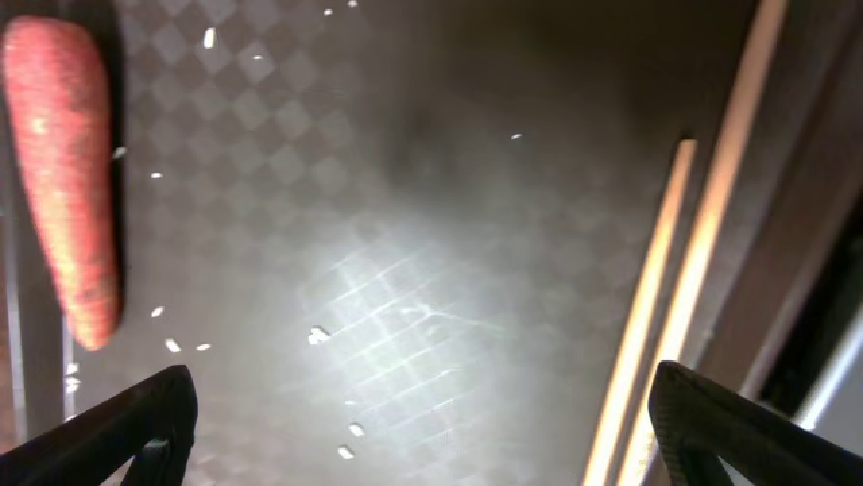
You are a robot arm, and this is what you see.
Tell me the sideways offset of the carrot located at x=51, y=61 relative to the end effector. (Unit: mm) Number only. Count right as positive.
-130

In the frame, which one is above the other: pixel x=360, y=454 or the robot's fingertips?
the robot's fingertips

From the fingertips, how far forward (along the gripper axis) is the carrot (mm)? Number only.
89

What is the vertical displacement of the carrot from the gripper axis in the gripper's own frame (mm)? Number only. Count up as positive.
65

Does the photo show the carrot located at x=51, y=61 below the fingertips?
no

